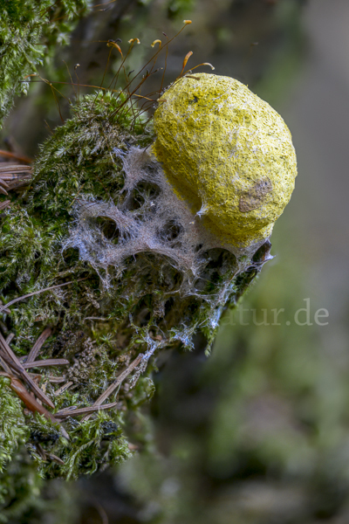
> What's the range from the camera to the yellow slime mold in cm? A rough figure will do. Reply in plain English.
Relative to the camera, the yellow slime mold sits at a depth of 6 cm.
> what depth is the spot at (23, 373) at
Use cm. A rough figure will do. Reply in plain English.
The spot at (23, 373) is at a depth of 7 cm.
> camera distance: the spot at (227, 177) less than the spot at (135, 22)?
Yes.
